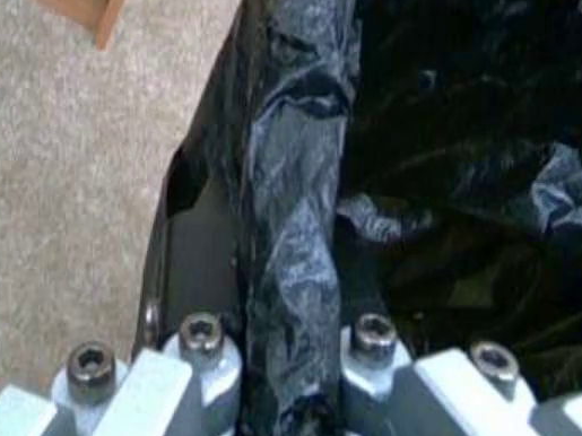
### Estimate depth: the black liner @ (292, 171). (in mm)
100 millimetres.

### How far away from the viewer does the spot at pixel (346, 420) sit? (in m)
Looks like 0.097 metres.

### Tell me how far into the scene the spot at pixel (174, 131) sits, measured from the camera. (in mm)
It's 560 millimetres away.

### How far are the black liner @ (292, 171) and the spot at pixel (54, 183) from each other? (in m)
My estimate is 0.404 metres.

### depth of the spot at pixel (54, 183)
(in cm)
Roughly 45.0 centimetres.

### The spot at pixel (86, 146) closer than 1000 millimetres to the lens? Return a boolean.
True

